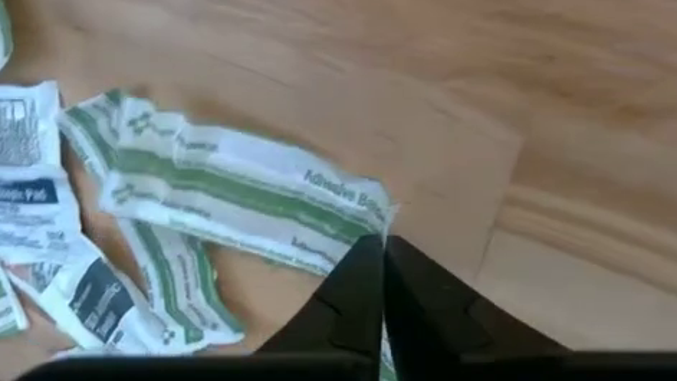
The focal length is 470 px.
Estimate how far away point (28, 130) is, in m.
0.147
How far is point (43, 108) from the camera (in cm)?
14.4
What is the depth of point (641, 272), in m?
0.089
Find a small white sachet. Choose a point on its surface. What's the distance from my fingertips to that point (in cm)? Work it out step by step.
Where the fingertips would meet: at (385, 252), depth ~ 10.9 cm
Small white sachet: at (3, 115), depth ~ 15.0 cm
Forward = object depth - fingertip depth = 15.0 - 10.9 = 4.1 cm
Right of the fingertips ~ -12.0 cm
Down from the fingertips ~ -3.7 cm
Straight-line distance = sqrt(forward**2 + right**2 + down**2) = sqrt(4.1**2 + (-12.0)**2 + (-3.7)**2) = 13.2 cm
